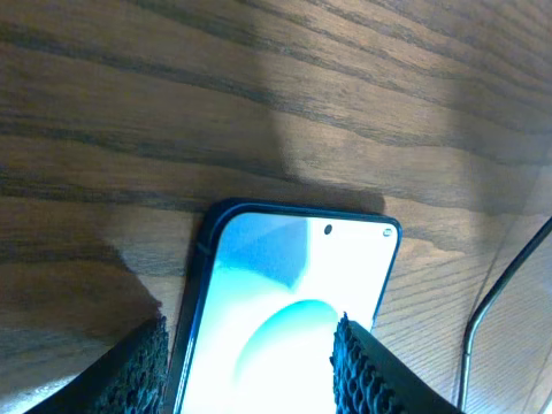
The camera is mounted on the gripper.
Input: Which way is the phone from the fingertips, left or right, and how far? Measure in cm.
Output: Right by 1.2 cm
Input: how far in front of the tool tip is the phone, along the approach
Measure in cm.
Output: 1.7 cm
Input: From the gripper's perspective, how far above or below its aim is the phone? Measure in cm.
Output: Up by 1.0 cm
